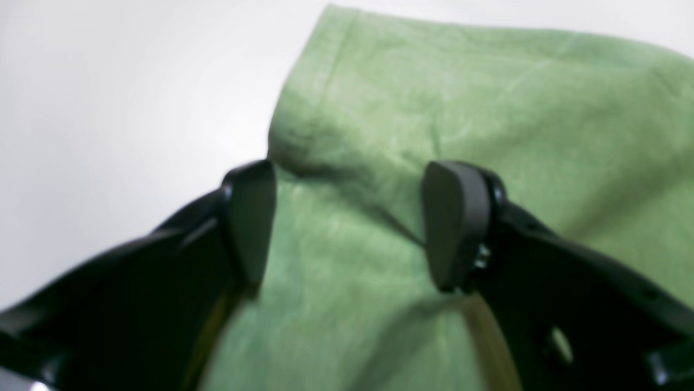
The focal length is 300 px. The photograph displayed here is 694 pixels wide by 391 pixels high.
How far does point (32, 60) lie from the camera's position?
0.136 metres

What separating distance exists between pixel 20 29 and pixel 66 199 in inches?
4.04

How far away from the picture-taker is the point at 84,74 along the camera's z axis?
0.134m

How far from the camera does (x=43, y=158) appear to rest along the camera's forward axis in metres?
0.120

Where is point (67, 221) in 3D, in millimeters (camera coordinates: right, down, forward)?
(-110, 9, 112)

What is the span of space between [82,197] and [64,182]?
0.037ft

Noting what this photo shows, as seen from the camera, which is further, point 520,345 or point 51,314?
point 520,345

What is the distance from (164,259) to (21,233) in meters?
0.100

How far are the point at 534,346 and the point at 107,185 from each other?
0.505ft

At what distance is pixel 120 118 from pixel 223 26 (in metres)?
0.064

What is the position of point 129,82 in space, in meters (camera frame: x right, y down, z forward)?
(-0.102, -0.053, 0.132)

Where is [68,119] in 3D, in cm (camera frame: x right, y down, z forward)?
(-12.4, -3.5, 12.6)

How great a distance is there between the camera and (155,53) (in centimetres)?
13.7

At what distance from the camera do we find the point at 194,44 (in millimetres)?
139

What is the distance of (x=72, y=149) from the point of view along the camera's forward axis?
0.399 ft

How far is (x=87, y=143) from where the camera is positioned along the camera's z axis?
0.402 feet

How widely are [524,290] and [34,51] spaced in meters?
0.225

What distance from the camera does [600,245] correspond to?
4.36 inches

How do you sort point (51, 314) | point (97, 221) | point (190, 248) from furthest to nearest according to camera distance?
point (97, 221) > point (190, 248) > point (51, 314)

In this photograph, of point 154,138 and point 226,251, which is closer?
point 226,251

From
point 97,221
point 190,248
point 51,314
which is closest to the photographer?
point 51,314

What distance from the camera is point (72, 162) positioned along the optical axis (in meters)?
0.120

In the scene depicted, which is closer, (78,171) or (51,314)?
(51,314)
